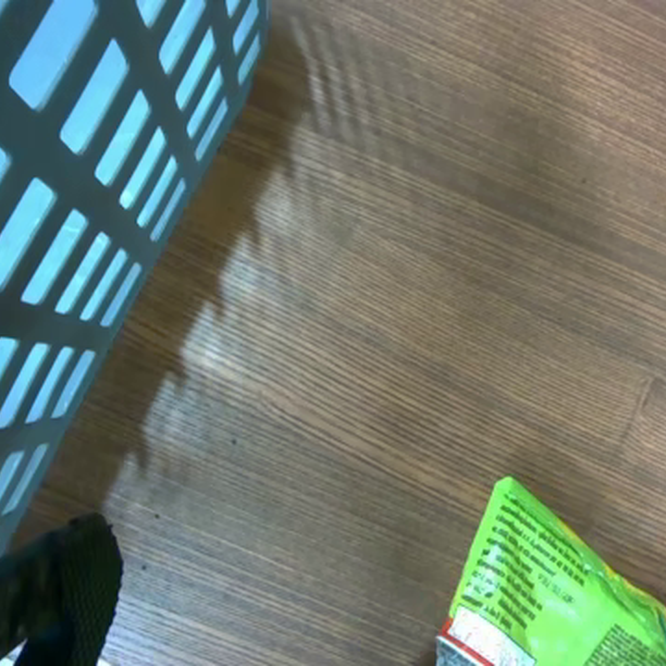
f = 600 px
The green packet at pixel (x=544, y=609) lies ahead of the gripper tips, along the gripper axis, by 0.10 m.
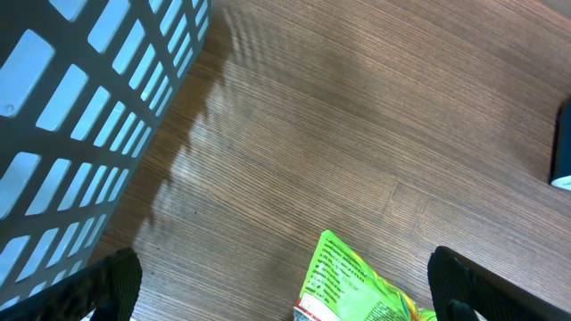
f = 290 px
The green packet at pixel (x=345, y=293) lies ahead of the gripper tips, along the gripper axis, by 0.10 m.
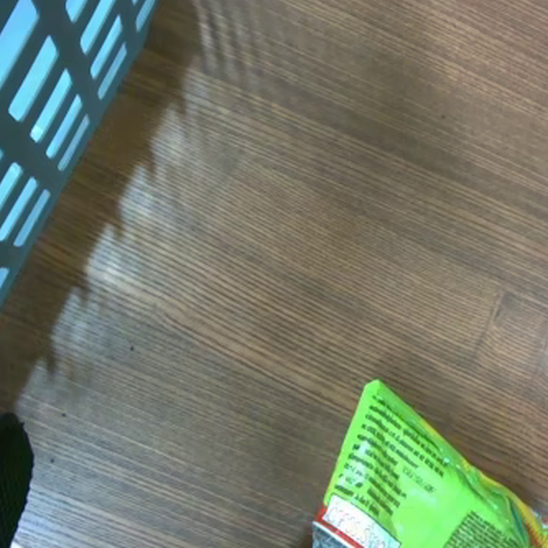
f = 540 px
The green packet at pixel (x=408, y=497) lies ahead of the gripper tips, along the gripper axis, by 0.10 m.
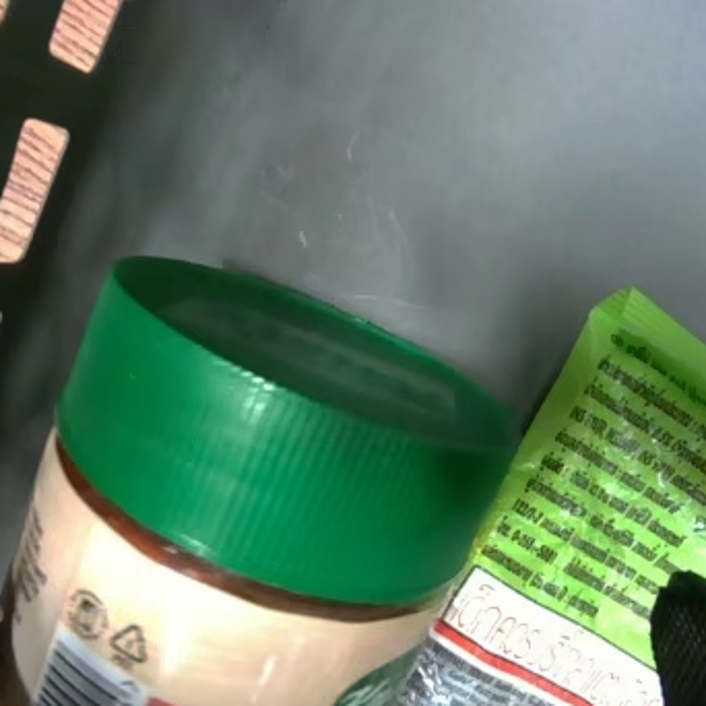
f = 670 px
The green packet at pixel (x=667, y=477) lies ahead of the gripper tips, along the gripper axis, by 0.03 m.
